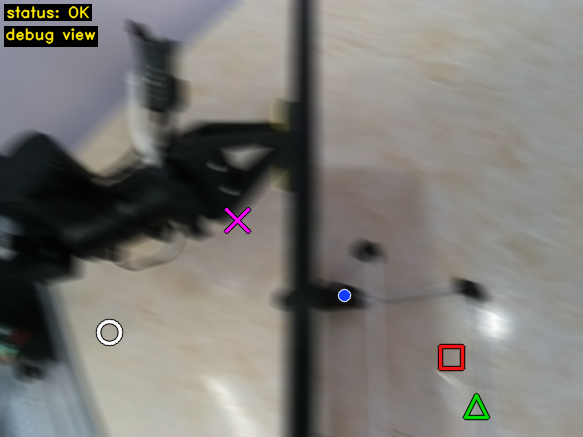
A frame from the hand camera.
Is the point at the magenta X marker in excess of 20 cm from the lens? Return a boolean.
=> True
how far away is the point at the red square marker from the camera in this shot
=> 34.2 cm
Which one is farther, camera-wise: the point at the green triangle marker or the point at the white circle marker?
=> The point at the white circle marker
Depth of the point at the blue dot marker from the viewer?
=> 39.0 cm
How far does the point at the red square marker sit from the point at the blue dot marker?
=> 10.2 cm
